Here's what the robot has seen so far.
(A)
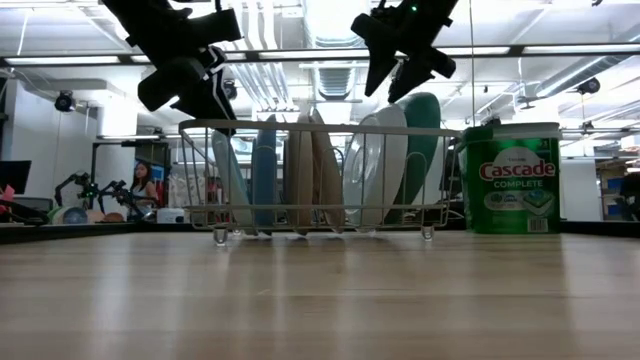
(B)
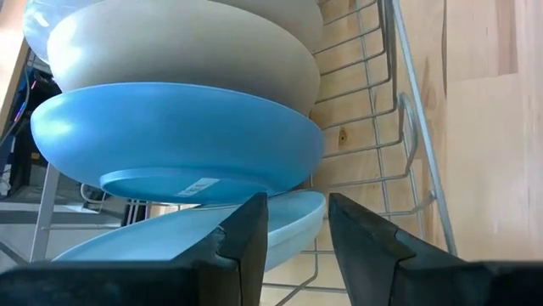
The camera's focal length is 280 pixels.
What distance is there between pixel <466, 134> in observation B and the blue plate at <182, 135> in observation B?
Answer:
20.4 cm
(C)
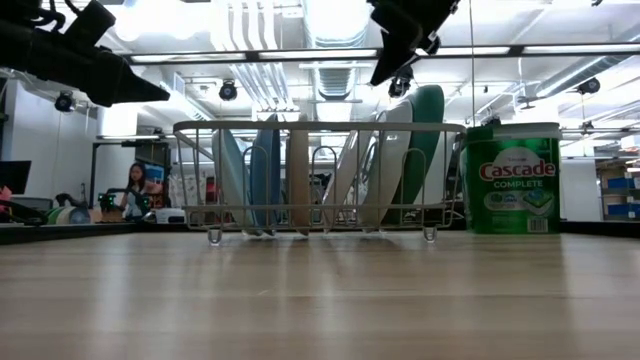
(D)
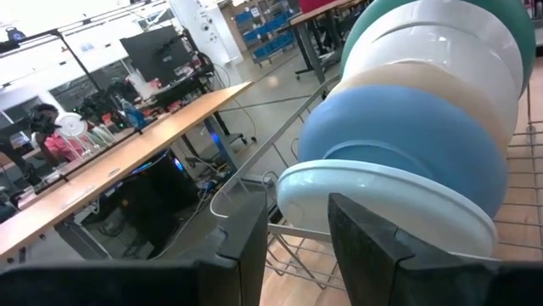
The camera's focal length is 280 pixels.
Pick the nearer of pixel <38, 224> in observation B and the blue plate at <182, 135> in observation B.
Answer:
the blue plate at <182, 135> in observation B
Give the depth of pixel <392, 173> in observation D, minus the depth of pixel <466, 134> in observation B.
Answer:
-2.8 cm
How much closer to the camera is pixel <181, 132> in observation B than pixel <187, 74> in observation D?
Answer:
264.5 cm
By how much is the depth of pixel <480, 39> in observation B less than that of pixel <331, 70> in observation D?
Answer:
343.5 cm
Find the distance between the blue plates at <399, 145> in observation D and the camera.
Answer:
21.8 cm
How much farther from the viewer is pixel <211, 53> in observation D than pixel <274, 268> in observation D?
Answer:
443.1 cm
